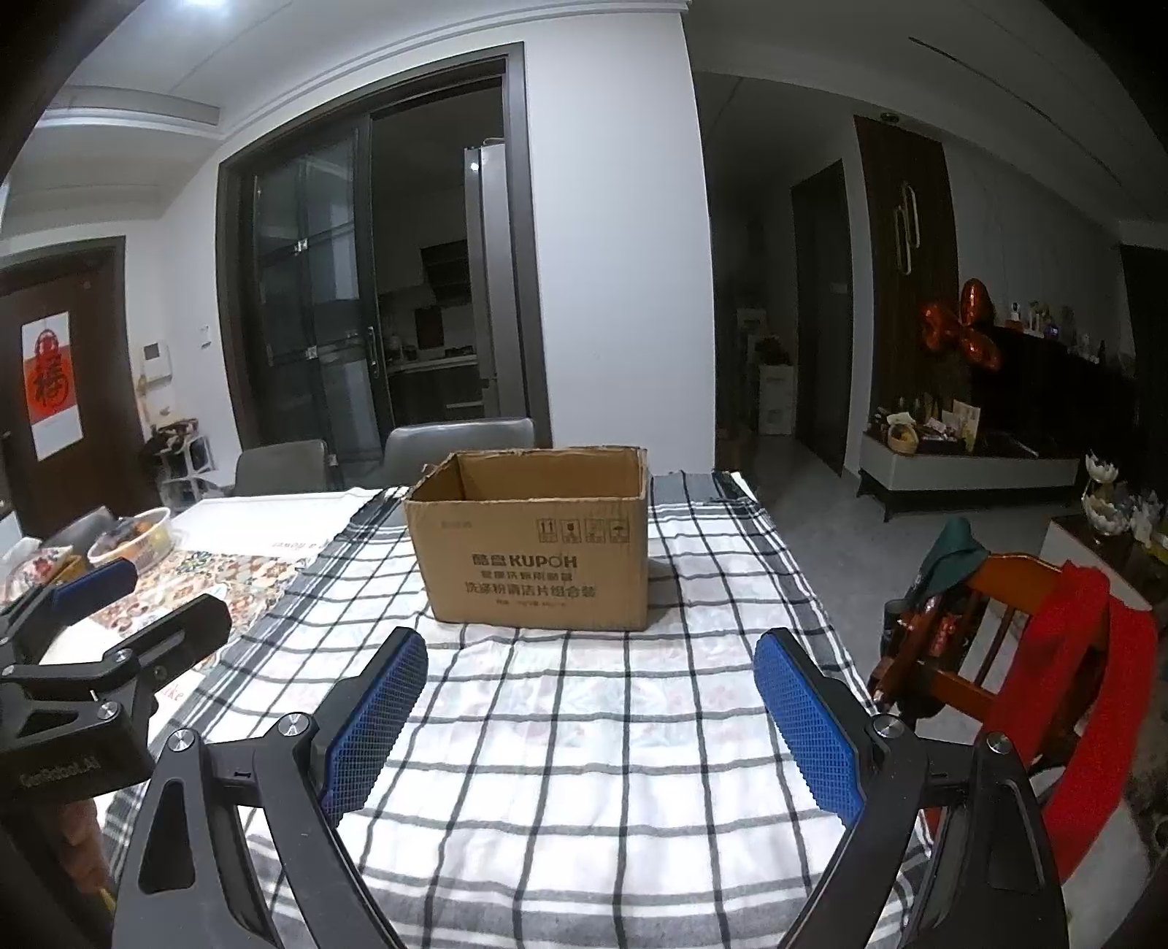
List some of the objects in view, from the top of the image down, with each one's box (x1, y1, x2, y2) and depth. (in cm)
- red balloon: [919, 301, 960, 353]; 181.4 cm
- gray chair: [380, 418, 535, 486]; 93.6 cm
- gray chair: [231, 439, 328, 496]; 94.2 cm
- brown cardboard box: [404, 447, 648, 630]; 40.7 cm
- checkered tablecloth: [162, 474, 864, 949]; 28.1 cm
- dark green cloth: [904, 517, 989, 610]; 41.1 cm

